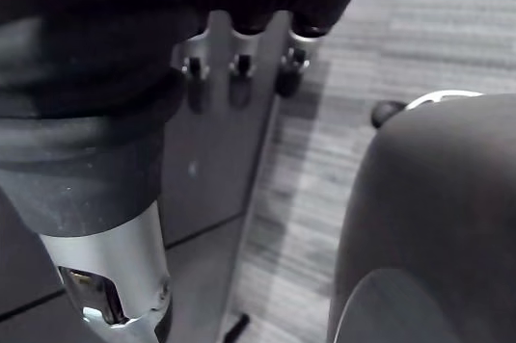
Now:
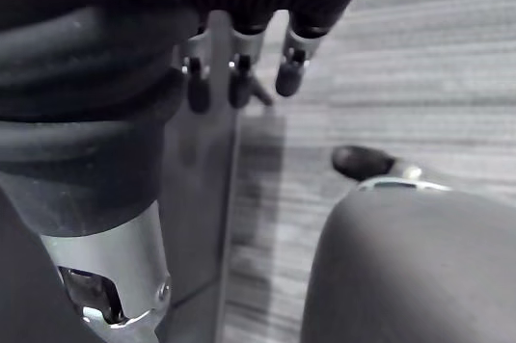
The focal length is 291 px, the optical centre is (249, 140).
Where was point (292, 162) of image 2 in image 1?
[328, 112]
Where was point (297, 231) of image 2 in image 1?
[320, 182]
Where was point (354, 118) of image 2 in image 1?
[404, 72]
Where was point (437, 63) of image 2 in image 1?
[513, 18]
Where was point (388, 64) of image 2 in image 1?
[455, 13]
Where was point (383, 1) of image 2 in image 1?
out of view
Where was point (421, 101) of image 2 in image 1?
[485, 61]
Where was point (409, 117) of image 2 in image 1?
[467, 76]
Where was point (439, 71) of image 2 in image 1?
[513, 29]
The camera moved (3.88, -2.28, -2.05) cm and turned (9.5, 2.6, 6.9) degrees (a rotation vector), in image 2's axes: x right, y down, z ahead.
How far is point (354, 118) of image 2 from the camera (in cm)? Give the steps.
Match in image 1: (404, 72)
Lens distortion: small
With the camera's turn undone = (404, 72) rotated by (-9.5, -2.6, -6.9) degrees = (377, 106)
Shift in x = 377 - 354 = 23 px
Pixels from centre = 377 - 249 = 128 px
Depth = (focal length * move right - pixels from centre * move ahead) / shift = (291 * 3.88 - 128 * (-2.05)) / 23 = (1129.08 - (-262.4)) / 23 = 1391.48 / 23 = 60.5 cm
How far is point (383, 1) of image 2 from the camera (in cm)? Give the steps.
Match in image 1: out of view, so can't triangulate
Estimated depth ≈ 60.4 cm
